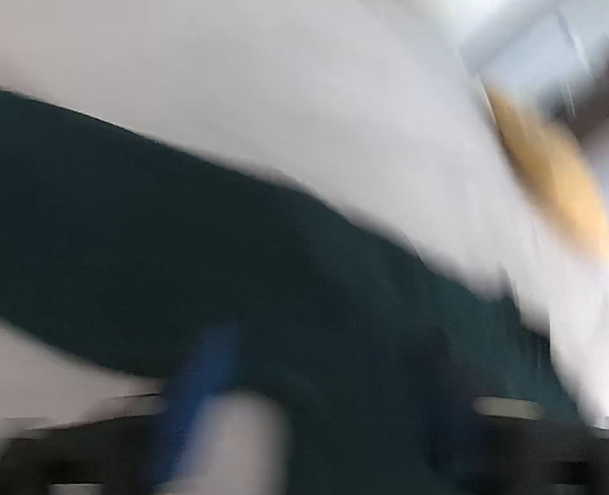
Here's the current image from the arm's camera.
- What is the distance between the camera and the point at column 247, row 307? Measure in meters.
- Around 0.253 meters.
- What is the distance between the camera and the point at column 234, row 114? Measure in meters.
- Around 0.364 meters.
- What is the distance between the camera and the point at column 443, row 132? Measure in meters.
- Around 0.749 meters.
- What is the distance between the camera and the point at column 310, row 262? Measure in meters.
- Around 0.308 meters.
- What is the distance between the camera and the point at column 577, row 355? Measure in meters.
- Around 0.622 meters.
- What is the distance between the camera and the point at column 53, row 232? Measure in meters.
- Around 0.200 meters.
